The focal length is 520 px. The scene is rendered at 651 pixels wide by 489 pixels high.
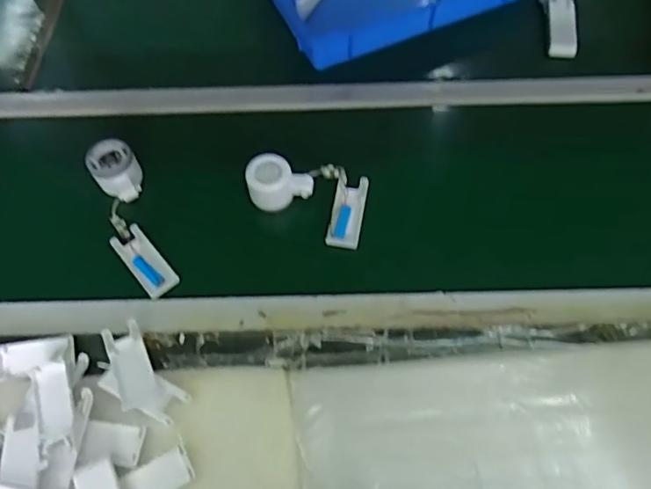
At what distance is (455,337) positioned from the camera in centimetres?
59.1

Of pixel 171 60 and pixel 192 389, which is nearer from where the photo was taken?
pixel 192 389

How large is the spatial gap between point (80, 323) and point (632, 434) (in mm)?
630

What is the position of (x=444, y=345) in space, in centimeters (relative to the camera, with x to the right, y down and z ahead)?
(13.5, 11.4, 58.7)

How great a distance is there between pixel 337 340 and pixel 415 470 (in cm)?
15.9

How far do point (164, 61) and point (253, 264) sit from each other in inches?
18.10

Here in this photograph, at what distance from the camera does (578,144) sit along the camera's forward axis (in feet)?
2.482

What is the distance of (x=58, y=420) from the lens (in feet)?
1.734

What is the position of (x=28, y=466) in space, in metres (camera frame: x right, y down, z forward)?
(-0.294, 0.219, 0.512)

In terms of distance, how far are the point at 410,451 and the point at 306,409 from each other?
0.383 feet

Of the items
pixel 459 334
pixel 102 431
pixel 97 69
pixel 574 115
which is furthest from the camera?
pixel 97 69

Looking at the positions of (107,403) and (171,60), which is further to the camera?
(171,60)

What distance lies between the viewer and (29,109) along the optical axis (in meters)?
0.784

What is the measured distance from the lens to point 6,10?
0.993m

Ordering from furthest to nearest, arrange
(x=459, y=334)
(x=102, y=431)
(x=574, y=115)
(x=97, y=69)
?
(x=97, y=69) > (x=574, y=115) > (x=459, y=334) > (x=102, y=431)

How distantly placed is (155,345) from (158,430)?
0.097 m

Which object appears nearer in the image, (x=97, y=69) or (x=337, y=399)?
(x=337, y=399)

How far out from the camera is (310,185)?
67.0 cm

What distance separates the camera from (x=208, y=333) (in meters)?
0.603

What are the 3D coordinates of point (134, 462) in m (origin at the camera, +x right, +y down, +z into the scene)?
(-0.193, 0.220, 0.522)

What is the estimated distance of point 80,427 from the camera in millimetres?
532

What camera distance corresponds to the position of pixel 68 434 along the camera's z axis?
523 millimetres

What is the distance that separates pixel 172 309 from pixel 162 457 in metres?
0.171
